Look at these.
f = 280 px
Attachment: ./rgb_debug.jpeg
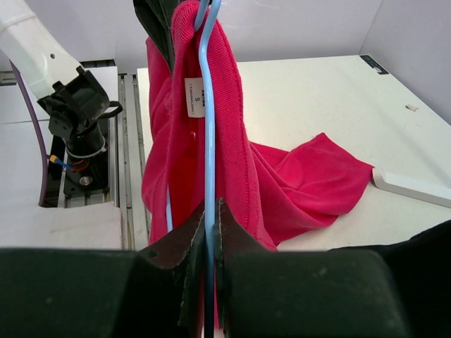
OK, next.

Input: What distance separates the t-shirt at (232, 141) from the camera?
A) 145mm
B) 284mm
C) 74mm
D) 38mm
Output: A
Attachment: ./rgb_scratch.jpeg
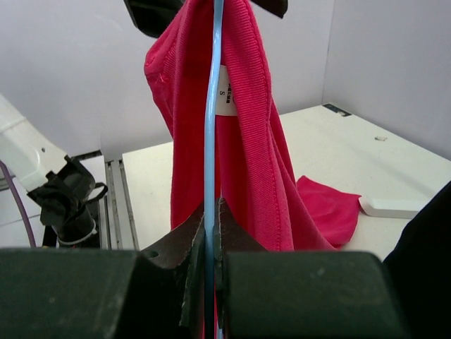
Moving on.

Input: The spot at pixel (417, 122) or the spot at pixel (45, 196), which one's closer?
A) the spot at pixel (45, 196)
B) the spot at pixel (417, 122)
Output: A
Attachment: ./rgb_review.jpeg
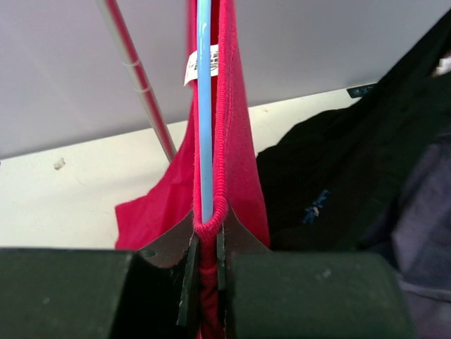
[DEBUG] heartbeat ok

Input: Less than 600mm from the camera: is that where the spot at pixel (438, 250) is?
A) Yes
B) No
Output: A
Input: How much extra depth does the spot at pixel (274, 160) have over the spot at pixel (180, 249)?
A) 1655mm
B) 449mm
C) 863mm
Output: B
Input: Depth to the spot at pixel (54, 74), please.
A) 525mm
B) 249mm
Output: A
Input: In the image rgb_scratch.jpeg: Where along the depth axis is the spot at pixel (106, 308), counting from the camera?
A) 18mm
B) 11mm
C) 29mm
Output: C
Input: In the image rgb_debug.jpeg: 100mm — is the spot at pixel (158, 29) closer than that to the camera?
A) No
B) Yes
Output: A
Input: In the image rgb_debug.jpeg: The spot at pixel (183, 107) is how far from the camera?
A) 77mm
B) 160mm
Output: B
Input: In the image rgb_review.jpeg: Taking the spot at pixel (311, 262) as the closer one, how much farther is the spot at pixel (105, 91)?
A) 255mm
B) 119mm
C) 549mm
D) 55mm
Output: C
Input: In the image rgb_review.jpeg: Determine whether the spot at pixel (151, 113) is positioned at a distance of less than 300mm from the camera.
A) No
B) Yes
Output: A
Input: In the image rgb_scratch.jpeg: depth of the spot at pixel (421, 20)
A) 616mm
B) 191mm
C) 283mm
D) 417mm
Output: A
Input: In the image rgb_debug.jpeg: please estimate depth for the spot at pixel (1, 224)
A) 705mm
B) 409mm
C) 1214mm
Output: B
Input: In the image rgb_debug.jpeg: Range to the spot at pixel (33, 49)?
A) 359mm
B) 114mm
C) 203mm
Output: A
